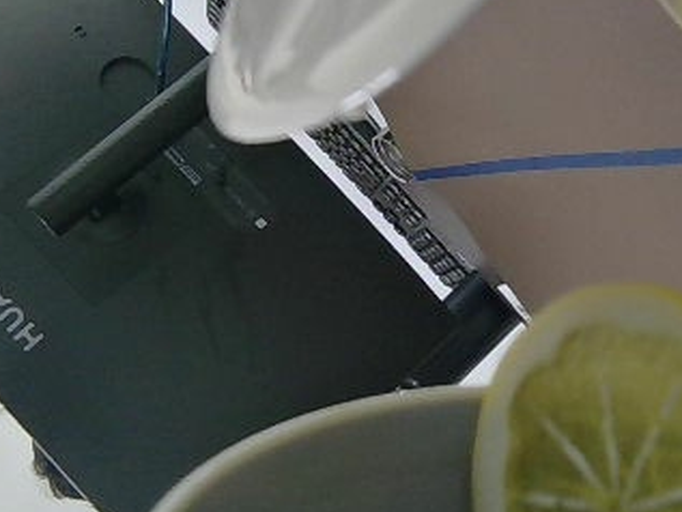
The camera's distance to the surface at x=459, y=117 comes out to 25.5 in.
Comparing how far the surface at x=480, y=31 and the surface at x=291, y=289 are from the camera, the farther is the surface at x=291, y=289.
The distance from the camera to the surface at x=188, y=278 is 32.1 in.
Measured from the camera, the surface at x=50, y=13 is 34.6 in away.
